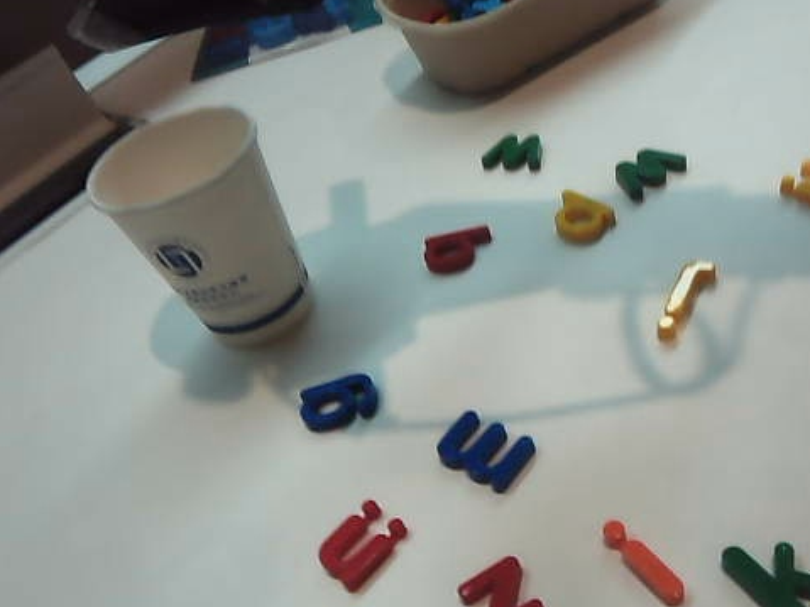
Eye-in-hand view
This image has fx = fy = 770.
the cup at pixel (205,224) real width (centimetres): 6.3
